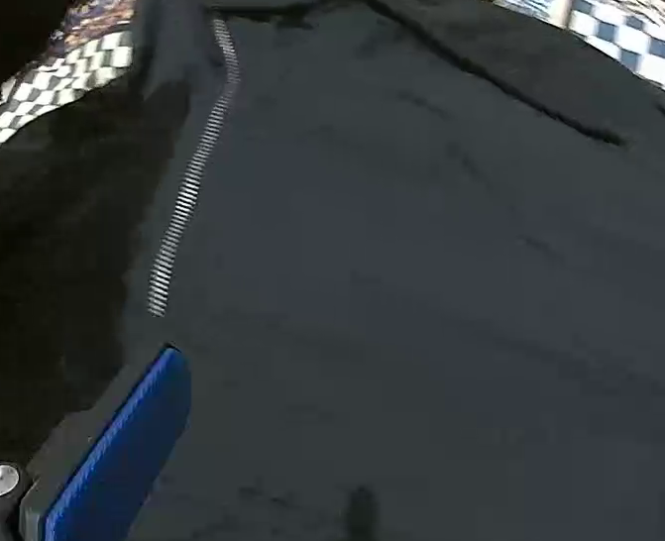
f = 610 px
**Nearer to camera: point (172, 490), or point (59, 287)? Reply in plain English.**
It's point (172, 490).

**Nearer to camera: point (391, 371), or point (319, 103)? Reply in plain English.**
It's point (391, 371).

**Nearer to camera: point (63, 462), or point (297, 259)? Reply in plain English.**
It's point (63, 462).

**What's the distance between point (395, 54) and point (391, 371)? Give it in cm. A rough figure will do. Reply in plain English.**
That's roughly 14 centimetres.

**Distance of point (395, 54) from the lens? Give it in cm. A rough figure will do. Reply in plain English.**
Approximately 26 centimetres.

